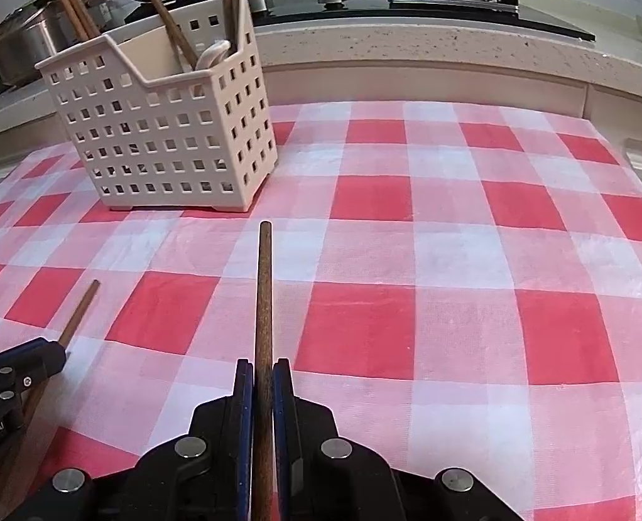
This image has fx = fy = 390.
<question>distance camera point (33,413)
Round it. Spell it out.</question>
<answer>sixteen centimetres</answer>
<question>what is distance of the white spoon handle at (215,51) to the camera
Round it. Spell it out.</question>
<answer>nineteen centimetres</answer>
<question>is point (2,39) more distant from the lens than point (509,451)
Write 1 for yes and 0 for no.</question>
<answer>1</answer>
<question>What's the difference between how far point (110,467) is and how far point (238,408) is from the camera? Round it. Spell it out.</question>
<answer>five centimetres</answer>
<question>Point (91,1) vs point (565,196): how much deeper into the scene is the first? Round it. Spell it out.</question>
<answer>forty-one centimetres</answer>
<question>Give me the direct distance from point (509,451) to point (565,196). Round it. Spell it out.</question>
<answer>twenty-one centimetres</answer>
